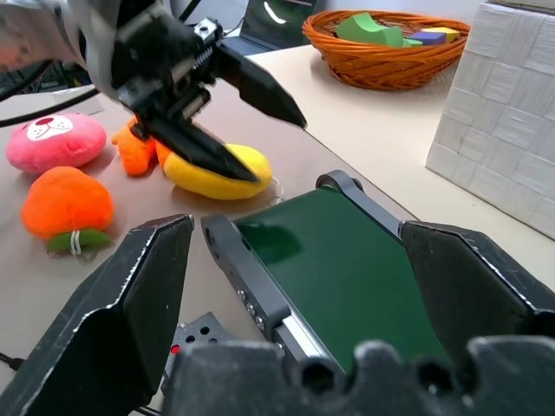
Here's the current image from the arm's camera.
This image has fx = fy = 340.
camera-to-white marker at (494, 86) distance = White marker not found
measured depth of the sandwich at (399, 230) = Not visible
